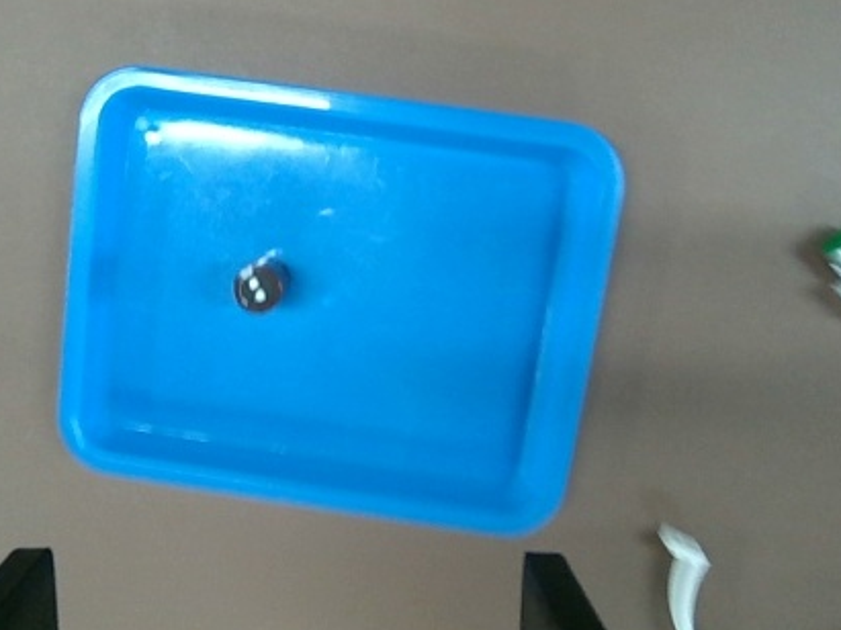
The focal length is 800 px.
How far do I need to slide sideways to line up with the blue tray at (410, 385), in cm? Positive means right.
5.8
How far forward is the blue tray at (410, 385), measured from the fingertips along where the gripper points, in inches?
14.5
